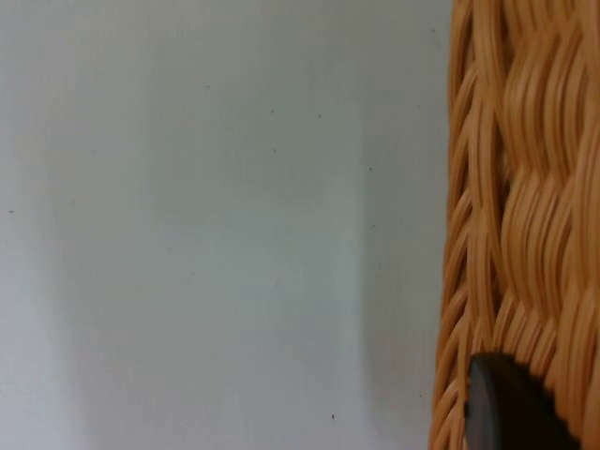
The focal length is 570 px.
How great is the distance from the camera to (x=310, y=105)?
0.761 feet

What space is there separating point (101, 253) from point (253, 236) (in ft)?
0.189

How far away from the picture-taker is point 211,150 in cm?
21.7

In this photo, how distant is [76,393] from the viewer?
21.0 cm

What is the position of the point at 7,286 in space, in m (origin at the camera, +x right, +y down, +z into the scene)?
(-0.098, 0.017, 0.193)

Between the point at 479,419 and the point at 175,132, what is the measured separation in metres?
0.147

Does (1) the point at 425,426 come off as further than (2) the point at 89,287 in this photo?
Yes

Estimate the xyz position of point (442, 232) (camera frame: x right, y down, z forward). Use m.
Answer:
(0.067, -0.002, 0.277)

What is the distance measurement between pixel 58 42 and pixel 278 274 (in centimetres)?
11.6

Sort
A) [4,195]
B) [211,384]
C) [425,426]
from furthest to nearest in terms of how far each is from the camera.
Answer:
1. [425,426]
2. [211,384]
3. [4,195]

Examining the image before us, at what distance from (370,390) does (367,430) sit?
0.021 meters

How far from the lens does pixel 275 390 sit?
24.9 centimetres

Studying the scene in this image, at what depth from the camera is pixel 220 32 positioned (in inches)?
8.26

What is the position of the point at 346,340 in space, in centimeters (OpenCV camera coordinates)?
(1.9, 4.8, 26.0)

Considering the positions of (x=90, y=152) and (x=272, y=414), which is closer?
(x=90, y=152)

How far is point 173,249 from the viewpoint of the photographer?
8.56 inches

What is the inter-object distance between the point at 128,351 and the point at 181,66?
0.106 metres

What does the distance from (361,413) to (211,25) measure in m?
0.184

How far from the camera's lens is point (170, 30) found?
20.3cm

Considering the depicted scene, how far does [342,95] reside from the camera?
238mm

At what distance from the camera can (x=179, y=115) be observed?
0.210 meters

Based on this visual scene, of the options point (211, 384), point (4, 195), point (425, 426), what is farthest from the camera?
point (425, 426)

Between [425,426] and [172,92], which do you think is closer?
[172,92]
